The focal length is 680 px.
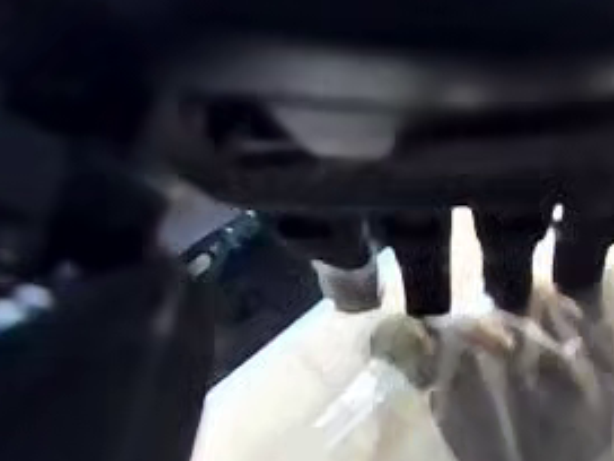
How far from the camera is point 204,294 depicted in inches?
2.10

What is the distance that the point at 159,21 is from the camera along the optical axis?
46mm

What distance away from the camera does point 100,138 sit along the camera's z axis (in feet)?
0.175

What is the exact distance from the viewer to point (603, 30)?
0.042 m

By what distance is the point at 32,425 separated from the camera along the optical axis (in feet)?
0.143

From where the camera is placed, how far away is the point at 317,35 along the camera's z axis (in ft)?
0.148

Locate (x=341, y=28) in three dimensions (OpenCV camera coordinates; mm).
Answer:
(2, -12, 45)

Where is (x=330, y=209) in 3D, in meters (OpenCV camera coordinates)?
(0.002, -0.002, 0.061)

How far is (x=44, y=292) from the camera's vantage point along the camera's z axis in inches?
1.78

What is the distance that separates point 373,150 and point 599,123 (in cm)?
1.6

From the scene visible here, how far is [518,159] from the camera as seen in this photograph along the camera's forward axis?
0.051m

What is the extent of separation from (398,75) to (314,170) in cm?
1.1

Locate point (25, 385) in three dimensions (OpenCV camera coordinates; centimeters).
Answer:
(-1.7, 1.0, 4.3)

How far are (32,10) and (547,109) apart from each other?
33mm

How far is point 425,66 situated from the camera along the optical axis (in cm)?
4.5
